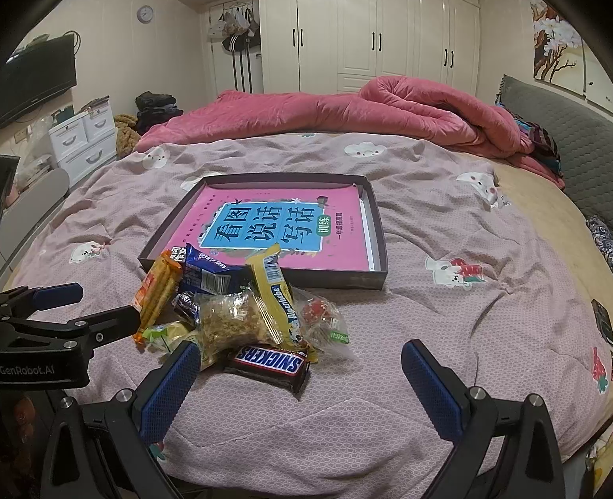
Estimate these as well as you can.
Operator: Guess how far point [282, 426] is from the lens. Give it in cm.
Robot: 15 centimetres.
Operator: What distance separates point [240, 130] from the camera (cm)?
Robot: It's 70 centimetres away.
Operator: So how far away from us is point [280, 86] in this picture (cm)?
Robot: It's 222 centimetres away.
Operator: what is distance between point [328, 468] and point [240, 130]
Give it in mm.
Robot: Looks like 831 millimetres.
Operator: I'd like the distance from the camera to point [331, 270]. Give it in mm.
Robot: Its depth is about 237 millimetres.
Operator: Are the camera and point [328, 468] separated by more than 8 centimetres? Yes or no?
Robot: yes
